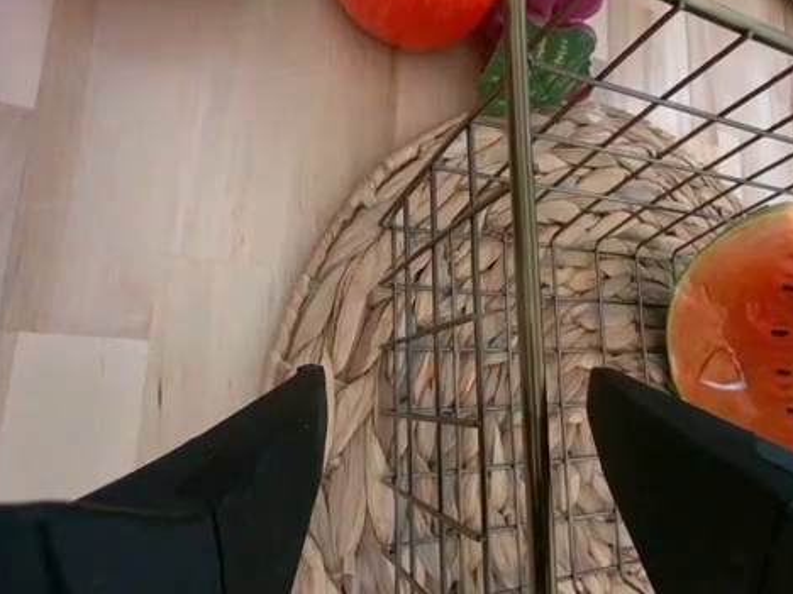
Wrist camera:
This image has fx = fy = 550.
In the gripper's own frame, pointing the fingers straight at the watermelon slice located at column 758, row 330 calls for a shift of 145mm to the right and 47mm down.
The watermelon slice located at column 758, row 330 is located 200mm from the end effector's fingertips.
